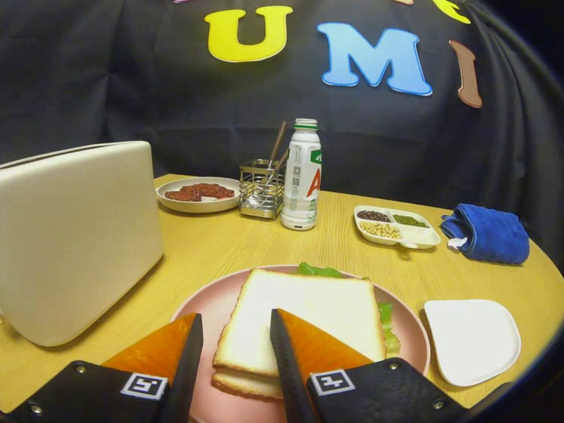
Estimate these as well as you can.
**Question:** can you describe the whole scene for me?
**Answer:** a two-fingered gripper reaches over a plate holding a sandwich with some green leaf poking out. around it on the wooden table are a cream appliance, a bottle, a wire holder, a divided dish, a small empty dish and a rolled cloth. behind the table hangs a dark curtain with big colourful letters on it.

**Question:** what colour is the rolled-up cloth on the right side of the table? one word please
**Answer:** blue

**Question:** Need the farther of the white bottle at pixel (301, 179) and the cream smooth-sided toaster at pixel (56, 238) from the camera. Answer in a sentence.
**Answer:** Between the cream smooth-sided toaster at pixel (56, 238) and the white bottle at pixel (301, 179), the one that lies farther from the camera is the white bottle.

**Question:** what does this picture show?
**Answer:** a gripper with orange fingers is over a sandwich on a plate, on a wooden table with other food and kitchen items.

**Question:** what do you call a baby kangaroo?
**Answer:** a joey

